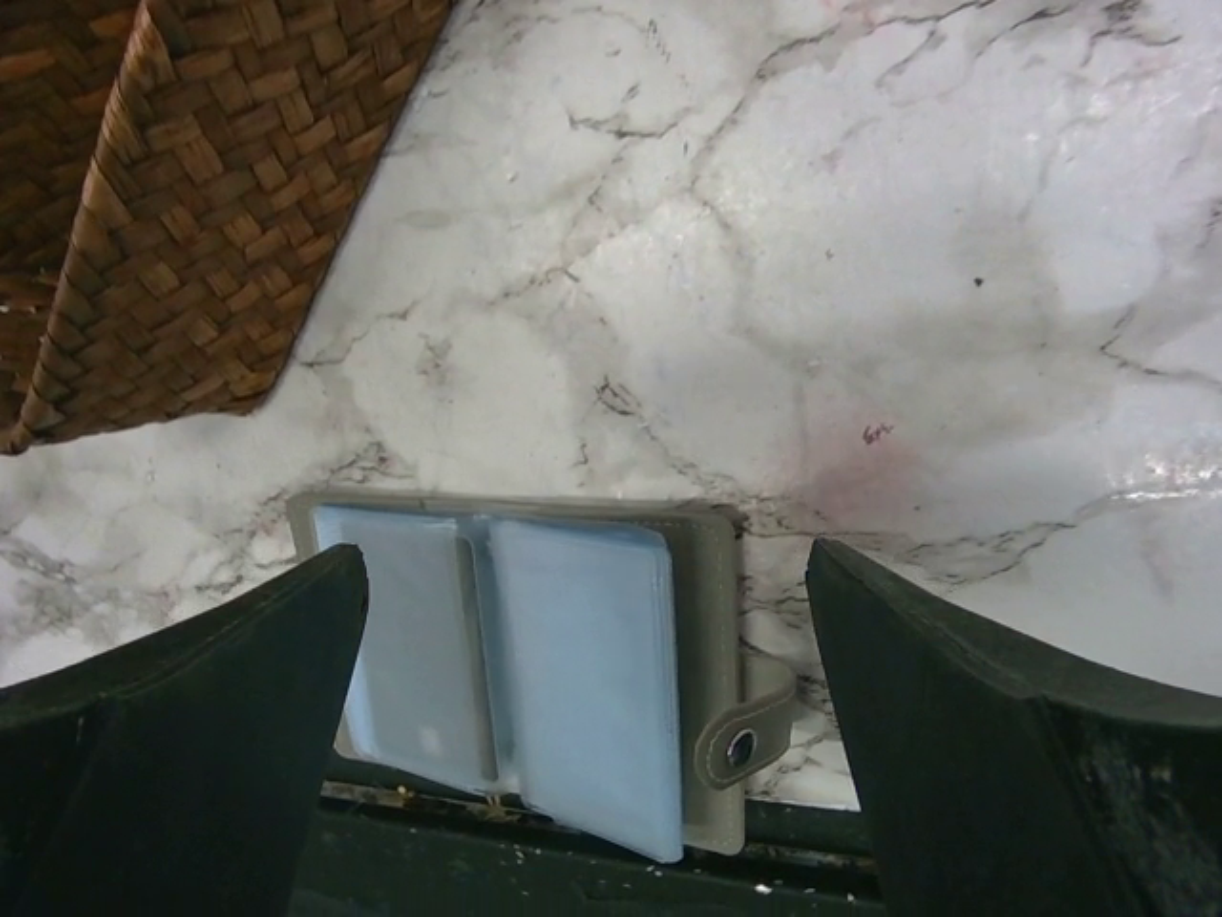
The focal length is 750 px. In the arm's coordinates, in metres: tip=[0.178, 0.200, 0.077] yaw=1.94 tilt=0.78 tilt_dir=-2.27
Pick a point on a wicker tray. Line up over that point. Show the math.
Wicker tray: at (193, 142)
Spot straight below the gripper: (694, 489)
Error right in the image ≈ -0.097 m
Error up in the image ≈ 0.087 m
Image right, in the arm's axes = (cos(yaw), sin(yaw)) = (cos(1.94), sin(1.94)) = (-0.361, 0.933)
Image up, in the arm's axes = (-sin(yaw), cos(yaw)) = (-0.933, -0.361)
Move = error right * image right + error up * image up = -0.097 * (-0.361, 0.933) + 0.087 * (-0.933, -0.361) = (-0.046, -0.122) m
Target = tip + move = (0.178, 0.200) + (-0.046, -0.122) = (0.132, 0.078) m
Distance to move = sqrt((-0.046)^2 + (-0.122)^2) = 0.130 m
Already lined up (within 0.02 m)? 0.130 >= 0.02, so no
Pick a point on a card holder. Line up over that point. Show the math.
Card holder: at (566, 736)
Spot straight below the gripper: (694, 489)
Error right in the image ≈ -0.034 m
Error up in the image ≈ -0.077 m
Image right, in the arm's axes = (cos(yaw), sin(yaw)) = (cos(1.94), sin(1.94)) = (-0.361, 0.933)
Image up, in the arm's axes = (-sin(yaw), cos(yaw)) = (-0.933, -0.361)
Move = error right * image right + error up * image up = -0.034 * (-0.361, 0.933) + (-0.077) * (-0.933, -0.361) = (0.084, -0.004) m
Target = tip + move = (0.178, 0.200) + (0.084, -0.004) = (0.262, 0.196) m
Distance to move = sqrt(0.084^2 + (-0.004)^2) = 0.084 m
Already lined up (within 0.02 m)? 0.084 >= 0.02, so no
